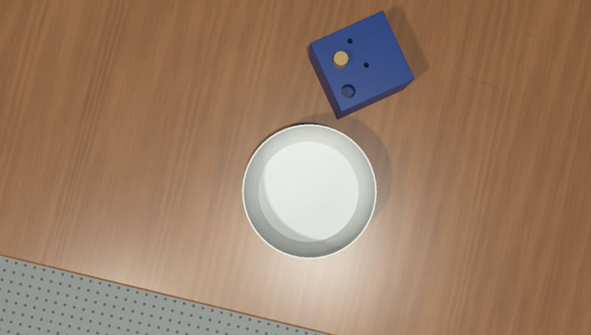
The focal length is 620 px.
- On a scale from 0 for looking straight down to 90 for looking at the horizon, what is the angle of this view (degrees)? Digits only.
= 2
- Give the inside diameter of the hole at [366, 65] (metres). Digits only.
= 0.004
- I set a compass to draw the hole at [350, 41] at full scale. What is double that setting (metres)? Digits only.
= 0.004
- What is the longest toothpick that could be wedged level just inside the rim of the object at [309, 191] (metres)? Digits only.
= 0.105
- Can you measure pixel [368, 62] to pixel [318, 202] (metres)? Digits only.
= 0.126
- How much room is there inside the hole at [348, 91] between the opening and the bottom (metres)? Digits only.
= 0.015
